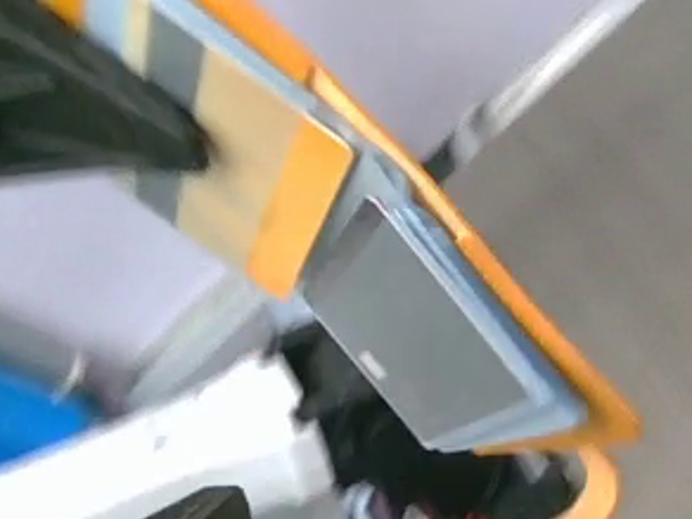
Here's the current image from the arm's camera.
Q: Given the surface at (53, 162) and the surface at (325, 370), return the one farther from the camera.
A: the surface at (325, 370)
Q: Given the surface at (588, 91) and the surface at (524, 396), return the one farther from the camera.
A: the surface at (588, 91)
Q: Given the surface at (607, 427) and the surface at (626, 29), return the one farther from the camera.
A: the surface at (626, 29)
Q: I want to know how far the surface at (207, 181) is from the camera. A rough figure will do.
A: roughly 10 inches
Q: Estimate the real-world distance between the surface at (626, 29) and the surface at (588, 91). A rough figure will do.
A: roughly 2 inches
